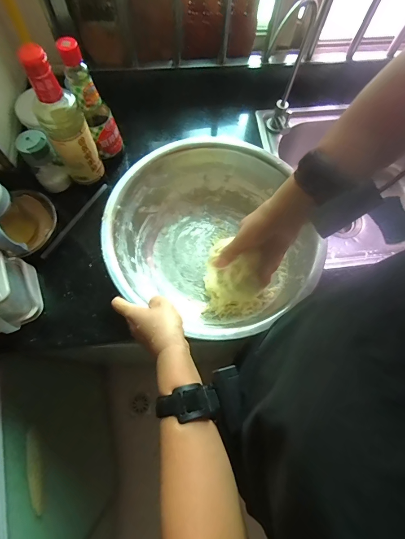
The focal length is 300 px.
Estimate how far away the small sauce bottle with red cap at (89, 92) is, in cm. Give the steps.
Edge pixels: (58, 38), (116, 155)
Actual size ≈ 22.4 cm
Apparent size = √((116 - 58)² + (155 - 38)²) = 131 px
Depth = focal length × actual size / apparent size = 300 × 22.4 / 131 = 51.3 cm
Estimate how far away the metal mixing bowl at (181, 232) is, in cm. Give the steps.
Edge pixels: (100, 241), (327, 241)
Actual size ≈ 38.9 cm
Apparent size = 327 - 100 = 227 px
Depth = focal length × actual size / apparent size = 300 × 38.9 / 227 = 51.4 cm
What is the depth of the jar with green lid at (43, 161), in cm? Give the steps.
Edge pixels: (23, 131), (63, 191)
Actual size ≈ 13.1 cm
Apparent size = √((63 - 23)² + (191 - 131)²) = 72 px
Depth = focal length × actual size / apparent size = 300 × 13.1 / 72 = 54.6 cm
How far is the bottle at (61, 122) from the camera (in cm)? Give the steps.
Edge pixels: (25, 44), (94, 183)
Actual size ≈ 24.6 cm
Apparent size = √((94 - 25)² + (183 - 44)²) = 155 px
Depth = focal length × actual size / apparent size = 300 × 24.6 / 155 = 47.6 cm
